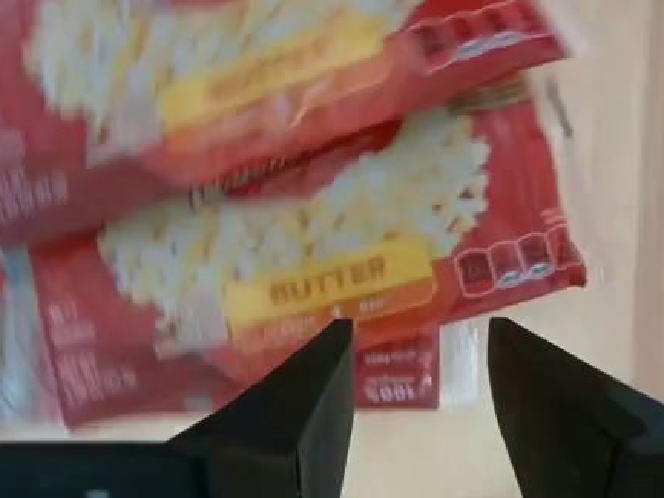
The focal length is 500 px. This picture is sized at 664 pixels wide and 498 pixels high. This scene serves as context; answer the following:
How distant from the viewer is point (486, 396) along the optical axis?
7.10 inches

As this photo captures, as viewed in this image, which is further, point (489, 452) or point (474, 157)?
point (489, 452)

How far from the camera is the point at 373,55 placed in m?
0.137

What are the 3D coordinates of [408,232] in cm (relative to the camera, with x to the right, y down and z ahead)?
(2.3, -0.5, 14.6)

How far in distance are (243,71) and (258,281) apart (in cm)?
6.0

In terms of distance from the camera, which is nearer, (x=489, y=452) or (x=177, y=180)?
(x=177, y=180)

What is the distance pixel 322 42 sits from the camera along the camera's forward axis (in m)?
0.138

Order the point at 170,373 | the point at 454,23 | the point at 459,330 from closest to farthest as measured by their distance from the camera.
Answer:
the point at 454,23 < the point at 170,373 < the point at 459,330

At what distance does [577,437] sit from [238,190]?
11.3 centimetres

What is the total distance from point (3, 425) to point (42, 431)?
1.3cm

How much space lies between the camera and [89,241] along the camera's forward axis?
0.157 m

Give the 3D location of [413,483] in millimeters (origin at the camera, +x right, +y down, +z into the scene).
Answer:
(31, 89, 185)

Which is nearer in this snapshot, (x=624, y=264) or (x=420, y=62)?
(x=420, y=62)

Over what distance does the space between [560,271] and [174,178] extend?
11.7 centimetres

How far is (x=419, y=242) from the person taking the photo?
14.6 centimetres

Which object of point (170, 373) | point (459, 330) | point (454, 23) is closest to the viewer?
point (454, 23)

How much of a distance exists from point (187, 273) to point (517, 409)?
0.104 meters

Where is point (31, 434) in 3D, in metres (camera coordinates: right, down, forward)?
(-0.103, 0.064, 0.182)

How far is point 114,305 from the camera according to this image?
15.8cm

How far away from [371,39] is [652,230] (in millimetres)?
125

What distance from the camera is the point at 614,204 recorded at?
17.2cm

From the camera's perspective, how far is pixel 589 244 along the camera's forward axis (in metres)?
0.174

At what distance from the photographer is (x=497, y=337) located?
94 millimetres
